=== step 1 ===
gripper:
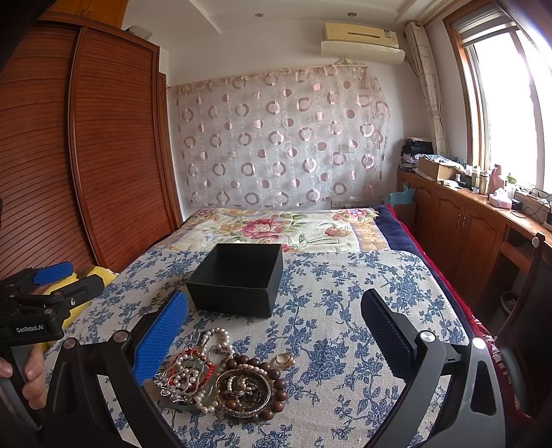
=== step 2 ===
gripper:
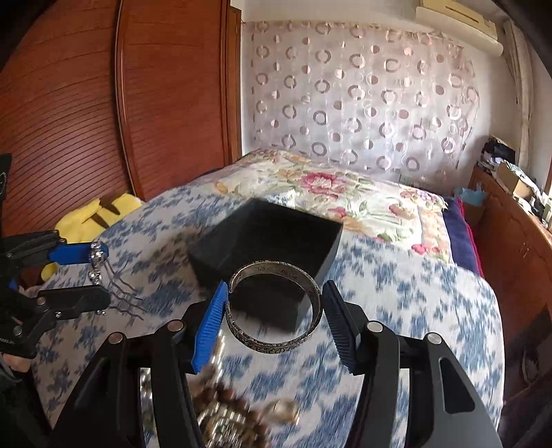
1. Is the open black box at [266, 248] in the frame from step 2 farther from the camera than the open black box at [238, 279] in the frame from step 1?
no
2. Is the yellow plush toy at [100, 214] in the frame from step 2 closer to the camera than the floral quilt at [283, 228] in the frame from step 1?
yes
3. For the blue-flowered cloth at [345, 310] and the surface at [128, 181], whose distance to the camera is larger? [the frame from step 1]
surface at [128, 181]
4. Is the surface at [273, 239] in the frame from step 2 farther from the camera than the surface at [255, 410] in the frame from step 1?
yes
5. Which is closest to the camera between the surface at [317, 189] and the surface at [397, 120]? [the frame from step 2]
surface at [317, 189]
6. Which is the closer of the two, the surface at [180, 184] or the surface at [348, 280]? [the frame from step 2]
surface at [348, 280]
